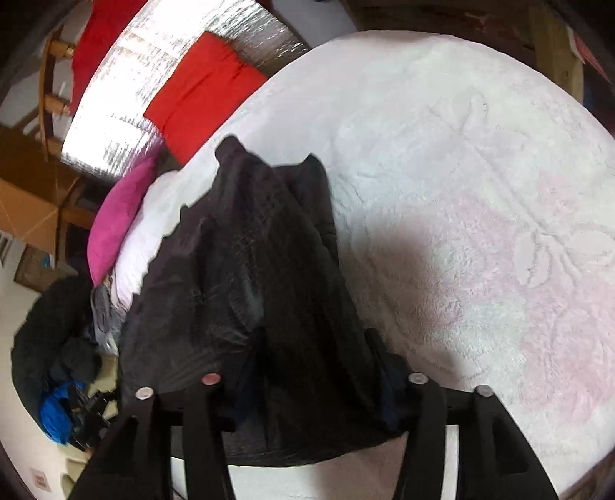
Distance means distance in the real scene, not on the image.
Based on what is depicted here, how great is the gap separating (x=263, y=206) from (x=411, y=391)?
131 mm

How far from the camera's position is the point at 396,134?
0.17 meters

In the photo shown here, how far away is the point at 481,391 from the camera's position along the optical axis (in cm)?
5.9

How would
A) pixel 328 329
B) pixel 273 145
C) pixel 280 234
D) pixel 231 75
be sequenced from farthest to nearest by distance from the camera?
pixel 231 75 → pixel 273 145 → pixel 280 234 → pixel 328 329

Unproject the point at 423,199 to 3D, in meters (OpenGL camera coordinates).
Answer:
(0.073, 0.047, -0.139)

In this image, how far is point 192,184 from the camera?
0.43 meters

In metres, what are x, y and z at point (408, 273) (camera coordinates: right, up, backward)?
(0.057, -0.002, -0.132)

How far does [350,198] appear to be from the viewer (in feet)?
0.57

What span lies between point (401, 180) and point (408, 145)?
0.04 metres

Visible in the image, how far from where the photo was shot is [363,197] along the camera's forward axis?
0.17 metres

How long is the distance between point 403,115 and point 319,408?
228mm

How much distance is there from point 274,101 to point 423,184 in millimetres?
345

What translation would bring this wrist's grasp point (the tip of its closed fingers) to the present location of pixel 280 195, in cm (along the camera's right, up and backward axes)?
(-2.2, 8.5, -1.9)

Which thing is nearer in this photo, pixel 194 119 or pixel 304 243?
pixel 304 243

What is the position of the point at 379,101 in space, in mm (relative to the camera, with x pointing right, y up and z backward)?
(70, 173, -190)

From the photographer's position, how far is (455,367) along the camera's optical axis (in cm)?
9.9

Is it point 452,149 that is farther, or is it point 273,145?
point 273,145

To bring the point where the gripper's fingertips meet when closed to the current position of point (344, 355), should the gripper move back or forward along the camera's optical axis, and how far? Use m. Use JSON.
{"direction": "back", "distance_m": 0.030}

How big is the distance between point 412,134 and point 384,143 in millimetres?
26

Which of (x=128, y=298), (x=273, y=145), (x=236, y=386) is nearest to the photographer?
(x=236, y=386)

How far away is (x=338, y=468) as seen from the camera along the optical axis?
10.9 cm

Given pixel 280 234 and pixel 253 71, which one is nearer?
pixel 280 234

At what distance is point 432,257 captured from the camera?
4.93 inches

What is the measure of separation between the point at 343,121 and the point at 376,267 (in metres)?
0.17

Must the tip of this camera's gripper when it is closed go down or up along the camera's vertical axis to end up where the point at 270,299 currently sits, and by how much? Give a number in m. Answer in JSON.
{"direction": "up", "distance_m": 0.022}

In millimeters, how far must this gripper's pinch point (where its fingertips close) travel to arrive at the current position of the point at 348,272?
50

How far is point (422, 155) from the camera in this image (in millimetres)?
147
